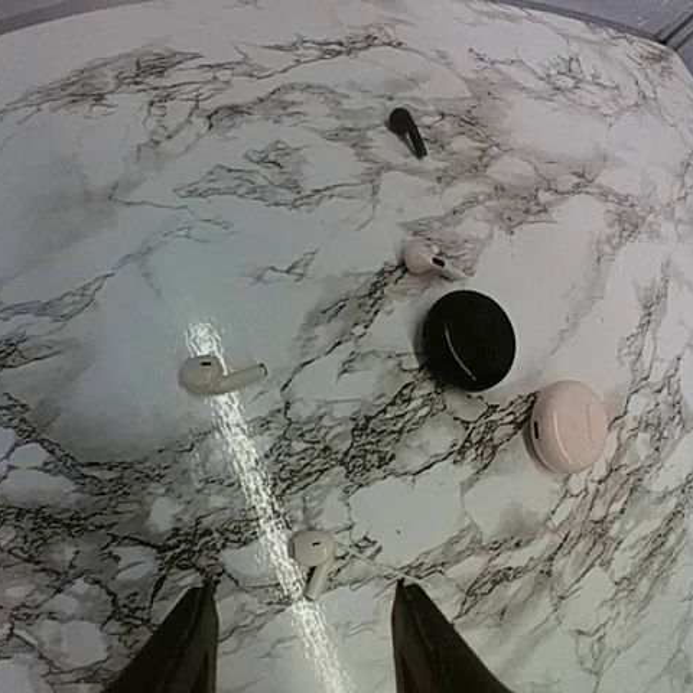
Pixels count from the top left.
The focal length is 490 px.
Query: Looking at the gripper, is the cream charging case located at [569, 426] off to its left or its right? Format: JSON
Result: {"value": "right"}
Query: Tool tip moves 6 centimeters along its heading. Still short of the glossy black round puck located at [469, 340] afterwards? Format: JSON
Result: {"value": true}
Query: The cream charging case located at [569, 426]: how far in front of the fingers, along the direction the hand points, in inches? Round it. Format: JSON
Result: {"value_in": 5}
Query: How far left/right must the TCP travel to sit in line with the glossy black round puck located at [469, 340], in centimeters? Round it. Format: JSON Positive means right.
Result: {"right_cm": 8}
